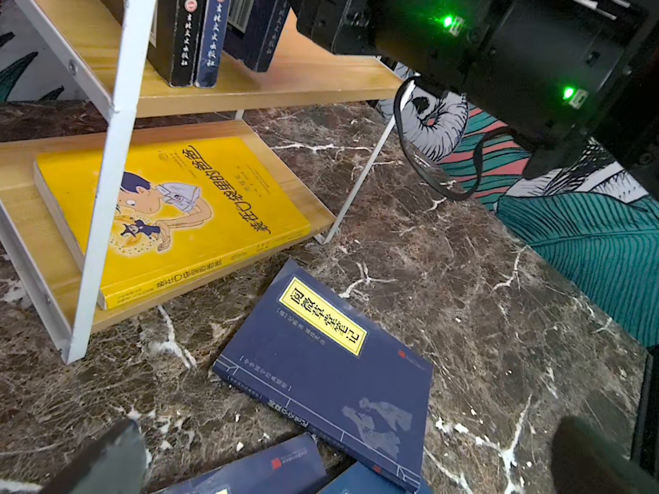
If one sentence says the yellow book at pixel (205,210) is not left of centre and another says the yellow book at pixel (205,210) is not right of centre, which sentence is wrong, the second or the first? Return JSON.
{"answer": "the first"}
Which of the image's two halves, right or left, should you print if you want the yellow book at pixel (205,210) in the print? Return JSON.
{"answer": "left"}
